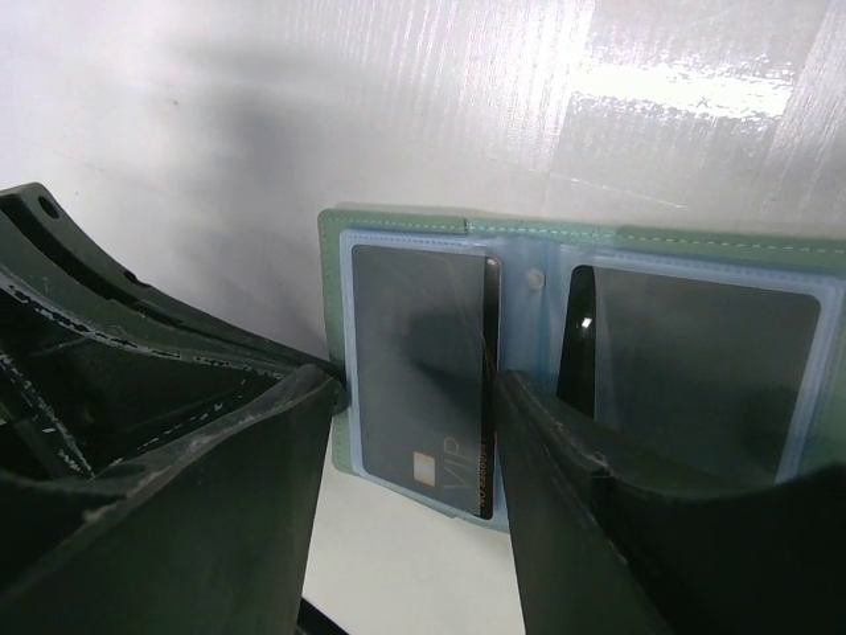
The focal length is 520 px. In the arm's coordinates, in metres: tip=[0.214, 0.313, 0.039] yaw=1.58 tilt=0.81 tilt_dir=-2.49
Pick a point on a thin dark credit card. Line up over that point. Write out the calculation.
Thin dark credit card: pixel (427, 304)
Going straight down, the gripper lands at: (443, 360)
Gap right in the picture ≈ -0.006 m
Gap up in the picture ≈ 0.017 m
Picture right, in the arm's axes = (cos(yaw), sin(yaw)) = (cos(1.58), sin(1.58)) = (-0.009, 1.000)
Picture up, in the arm's axes = (-sin(yaw), cos(yaw)) = (-1.000, -0.009)
Move = gap right × picture right + gap up × picture up = -0.006 × (-0.009, 1.000) + 0.017 × (-1.000, -0.009) = (-0.017, -0.006) m
Target = tip + move = (0.214, 0.313) + (-0.017, -0.006) = (0.197, 0.307) m
Length of the move = √((-0.017)² + (-0.006)²) = 0.018 m
Already lined up (within 0.02 m)? 0.018 < 0.02, so yes
